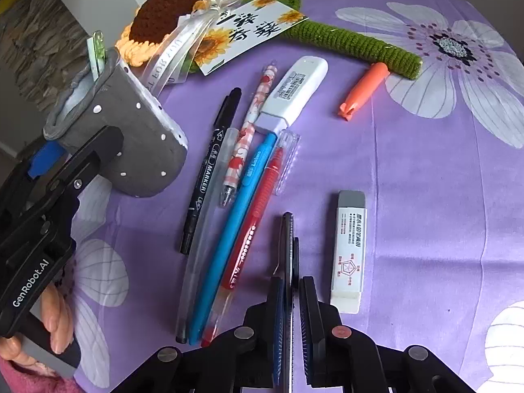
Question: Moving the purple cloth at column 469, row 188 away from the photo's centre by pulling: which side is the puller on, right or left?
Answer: right

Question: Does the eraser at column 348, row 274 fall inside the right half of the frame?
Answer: yes

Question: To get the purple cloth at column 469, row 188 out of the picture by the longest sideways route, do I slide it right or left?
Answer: left

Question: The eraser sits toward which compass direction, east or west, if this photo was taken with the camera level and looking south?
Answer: west

